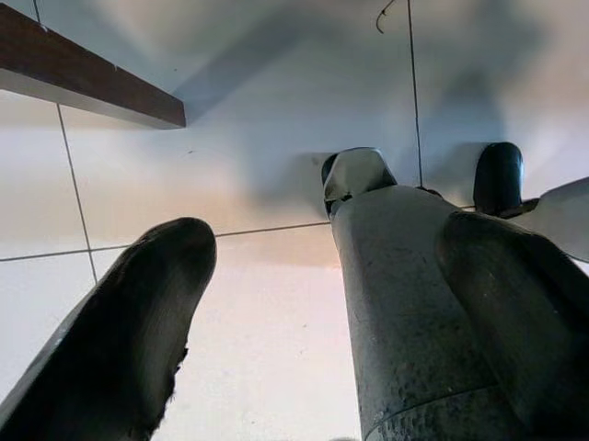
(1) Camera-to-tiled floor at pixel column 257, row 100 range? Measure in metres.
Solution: approx. 0.570 m
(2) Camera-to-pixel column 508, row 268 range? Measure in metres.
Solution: approx. 0.075 m
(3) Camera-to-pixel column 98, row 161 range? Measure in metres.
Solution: approx. 0.583 m
